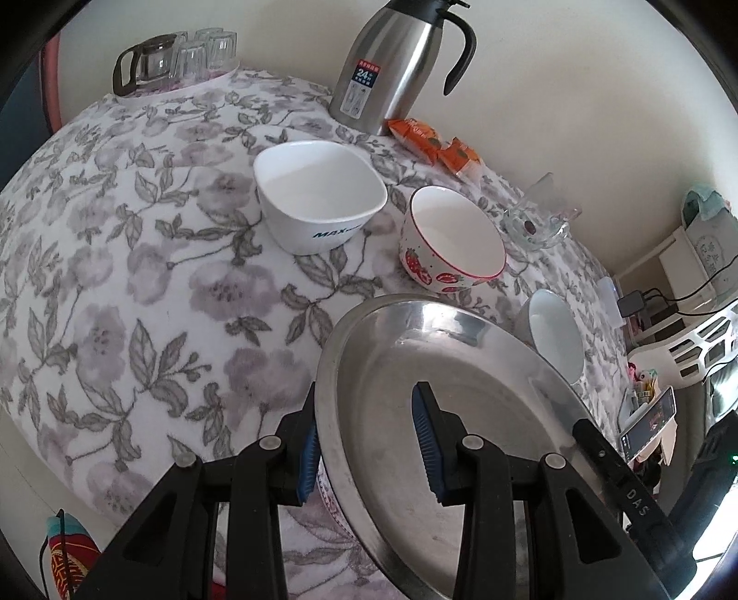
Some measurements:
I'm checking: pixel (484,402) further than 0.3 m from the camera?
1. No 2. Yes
1.
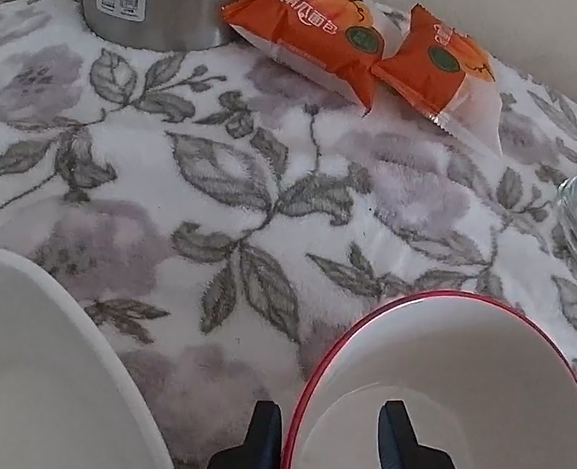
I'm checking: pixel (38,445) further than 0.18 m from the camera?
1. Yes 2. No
2.
